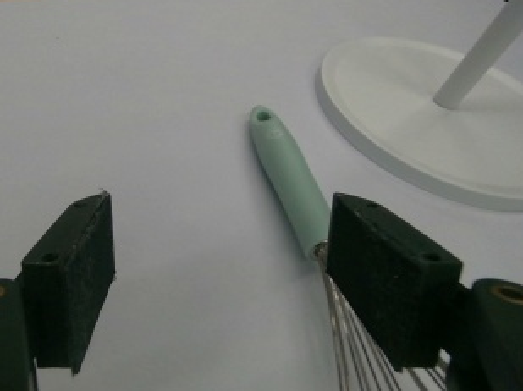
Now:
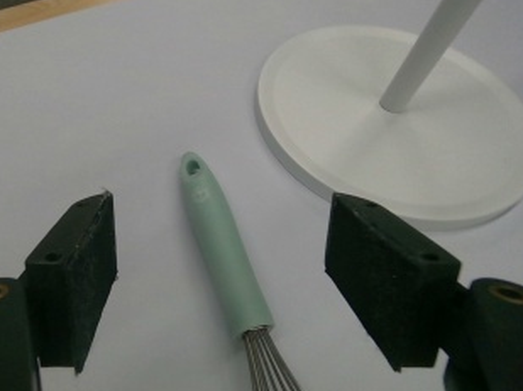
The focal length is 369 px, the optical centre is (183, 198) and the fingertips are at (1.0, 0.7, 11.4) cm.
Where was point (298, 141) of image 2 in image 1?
[359, 115]
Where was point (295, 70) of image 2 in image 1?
[355, 64]
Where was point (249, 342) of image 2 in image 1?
[322, 255]
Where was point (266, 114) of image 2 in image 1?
[330, 92]
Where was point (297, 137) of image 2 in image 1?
[357, 113]
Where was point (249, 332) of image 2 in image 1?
[321, 245]
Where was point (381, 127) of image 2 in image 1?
[436, 118]
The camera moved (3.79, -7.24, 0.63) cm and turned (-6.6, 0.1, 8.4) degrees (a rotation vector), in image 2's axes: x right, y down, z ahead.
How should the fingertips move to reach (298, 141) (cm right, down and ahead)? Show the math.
In image 1: (359, 115)
Lens distortion: small
Without the rotation = (359, 115) rotated by (6.6, -0.1, -8.4) degrees = (347, 43)
Parallax in y = 43 - 141 = -98 px
Pixels from centre = 43 - 198 = -155 px
Depth = (focal length · move down - pixels from centre · move ahead) / parallax = (369 · (-7.24) - (-155) · 0.63) / (-98) = (-2671.56 - (-97.65)) / (-98) = -2573.91 / (-98) = 26.3 cm
Right of the camera = (x - centre x) · depth / focal length = (298 - 183) · 26.3 / 369 = 8.2 cm
Down from the camera = (y - centre y) · depth / focal length = (141 - 198) · 26.3 / 369 = -4.1 cm
From the fingertips = (right, down, depth) - fingertips = (8.2, -4.1, 26.3) - (1.0, 0.7, 11.4) = (7.2, -4.8, 14.9) cm
Between the fingers? no
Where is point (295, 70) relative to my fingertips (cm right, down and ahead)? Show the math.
In image 1: (355, 64)
Lens distortion: small
Without the rotation = (355, 64) rotated by (6.6, -0.1, -8.4) degrees = (338, -12)
Parallax in y = -12 - 70 = -82 px
Pixels from centre = -12 - 198 = -210 px
Depth = (focal length · move down - pixels from centre · move ahead) / parallax = (369 · (-7.24) - (-210) · 0.63) / (-82) = (-2671.56 - (-132.3)) / (-82) = -2539.26 / (-82) = 31.0 cm
Right of the camera = (x - centre x) · depth / focal length = (295 - 183) · 31.0 / 369 = 9.4 cm
Down from the camera = (y - centre y) · depth / focal length = (70 - 198) · 31.0 / 369 = -10.8 cm
From the fingertips = (right, down, depth) - fingertips = (9.4, -10.8, 31.0) - (1.0, 0.7, 11.4) = (8.4, -11.5, 19.6) cm
Between the fingers? no
